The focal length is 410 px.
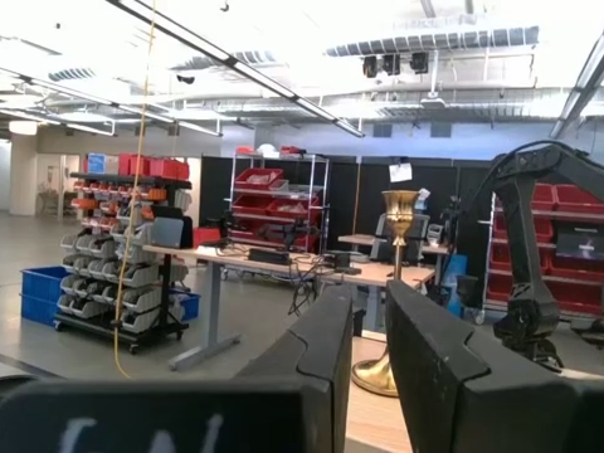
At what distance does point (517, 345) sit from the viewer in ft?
2.21

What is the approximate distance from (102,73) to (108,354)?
3.13 metres

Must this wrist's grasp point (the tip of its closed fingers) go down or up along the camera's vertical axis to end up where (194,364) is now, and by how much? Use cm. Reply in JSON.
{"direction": "down", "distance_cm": 90.1}

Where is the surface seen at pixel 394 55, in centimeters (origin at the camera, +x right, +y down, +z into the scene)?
(87.7, -160.6, 378.3)

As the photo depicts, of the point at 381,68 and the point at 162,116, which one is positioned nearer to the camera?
the point at 381,68

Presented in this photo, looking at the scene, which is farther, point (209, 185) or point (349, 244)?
point (209, 185)

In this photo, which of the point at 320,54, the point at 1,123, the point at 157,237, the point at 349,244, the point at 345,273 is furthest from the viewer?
the point at 1,123

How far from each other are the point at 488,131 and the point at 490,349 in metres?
5.26

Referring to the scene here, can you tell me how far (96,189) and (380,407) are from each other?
3271 millimetres

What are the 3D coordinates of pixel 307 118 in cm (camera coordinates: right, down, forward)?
(8.6, -139.7, 531.7)

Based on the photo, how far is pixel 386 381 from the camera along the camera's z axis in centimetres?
31.5

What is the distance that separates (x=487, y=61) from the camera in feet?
12.47

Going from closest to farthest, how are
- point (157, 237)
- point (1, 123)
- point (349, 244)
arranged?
point (157, 237)
point (349, 244)
point (1, 123)

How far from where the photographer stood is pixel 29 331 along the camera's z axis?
3.13 meters

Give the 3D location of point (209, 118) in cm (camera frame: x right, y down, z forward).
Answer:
(-119.2, -140.3, 542.9)

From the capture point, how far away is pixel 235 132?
5545 mm

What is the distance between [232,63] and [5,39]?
2.31 metres

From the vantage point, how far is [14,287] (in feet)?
13.72

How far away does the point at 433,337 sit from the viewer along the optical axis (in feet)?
0.23

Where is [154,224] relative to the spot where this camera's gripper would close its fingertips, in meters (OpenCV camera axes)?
(-0.974, -0.032, 2.623)

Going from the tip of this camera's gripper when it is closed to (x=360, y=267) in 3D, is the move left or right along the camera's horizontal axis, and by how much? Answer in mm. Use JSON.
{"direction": "right", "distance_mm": 327}

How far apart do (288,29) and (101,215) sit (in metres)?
2.18

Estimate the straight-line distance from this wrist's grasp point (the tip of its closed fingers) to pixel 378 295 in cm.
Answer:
234.5

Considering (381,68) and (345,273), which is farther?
(381,68)

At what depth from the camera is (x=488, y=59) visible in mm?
3808

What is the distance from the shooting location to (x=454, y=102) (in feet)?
14.51

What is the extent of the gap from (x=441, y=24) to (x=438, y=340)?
3.67m
